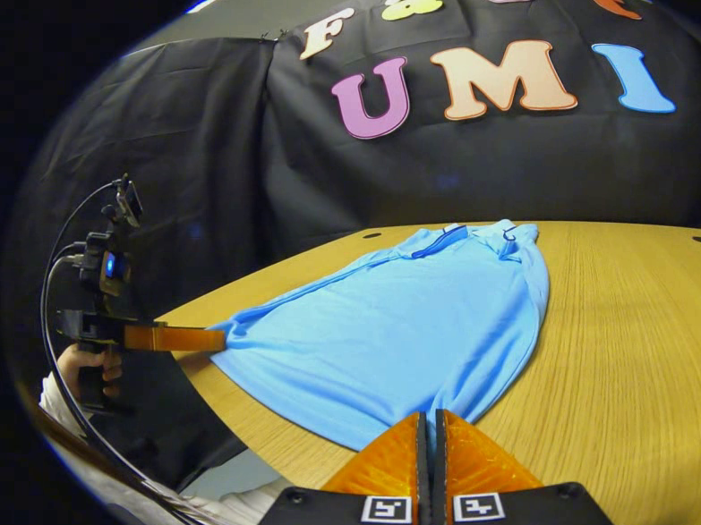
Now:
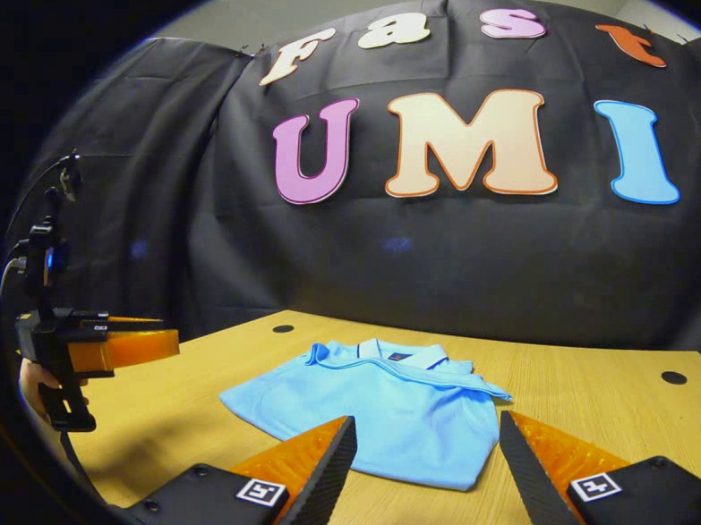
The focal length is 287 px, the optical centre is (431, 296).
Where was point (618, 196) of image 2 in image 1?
[626, 107]
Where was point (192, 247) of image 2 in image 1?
[271, 193]
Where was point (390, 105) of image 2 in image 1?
[432, 59]
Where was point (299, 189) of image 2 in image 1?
[369, 127]
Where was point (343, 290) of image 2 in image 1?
[422, 199]
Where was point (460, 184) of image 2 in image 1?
[503, 106]
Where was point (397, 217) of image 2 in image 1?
[457, 135]
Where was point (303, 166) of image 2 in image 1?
[368, 110]
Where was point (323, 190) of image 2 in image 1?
[392, 123]
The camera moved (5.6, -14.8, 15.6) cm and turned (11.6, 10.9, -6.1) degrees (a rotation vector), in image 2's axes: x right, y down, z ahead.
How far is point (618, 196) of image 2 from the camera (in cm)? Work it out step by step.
In image 1: (626, 107)
Lens distortion: too large to triangulate
Estimated depth ≈ 44.7 cm
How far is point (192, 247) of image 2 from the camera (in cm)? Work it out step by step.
In image 1: (271, 193)
Lens distortion: too large to triangulate
Estimated depth ≈ 74.2 cm
